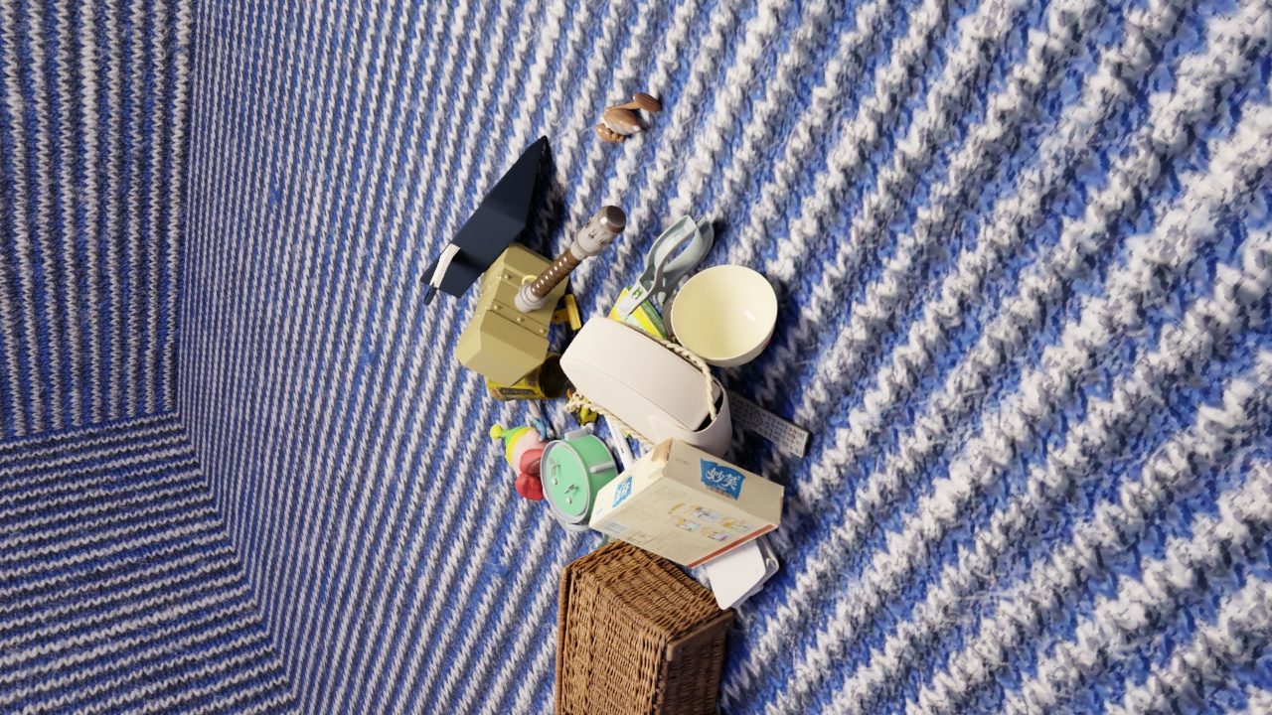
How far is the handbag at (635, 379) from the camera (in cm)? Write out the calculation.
Endpoints: (574, 337), (731, 441)
Actual span: about 22.1 cm
Apparent span = sqrt((731 - 574)^2 + (441 - 337)^2) = 188 px
Focal length: about 910 px
Depth = focal length * actual span / apparent span = 910 * 22.1 / 188 = 107.0 cm
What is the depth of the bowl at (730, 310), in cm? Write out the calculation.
Endpoints: (669, 316), (777, 316)
Actual span: about 12.3 cm
Apparent span = 777 - 669 = 108 px
Depth = focal length * actual span / apparent span = 910 * 12.3 / 108 = 103.6 cm
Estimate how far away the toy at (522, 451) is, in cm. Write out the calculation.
Endpoints: (498, 424), (535, 500)
Actual span: about 13.3 cm
Apparent span = sqrt((535 - 498)^2 + (500 - 424)^2) = 85 px
Depth = focal length * actual span / apparent span = 910 * 13.3 / 85 = 142.4 cm
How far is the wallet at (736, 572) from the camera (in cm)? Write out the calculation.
Endpoints: (711, 589), (776, 557)
Actual span: about 8.9 cm
Apparent span = sqrt((776 - 711)^2 + (589 - 557)^2) = 72 px
Depth = focal length * actual span / apparent span = 910 * 8.9 / 72 = 112.5 cm
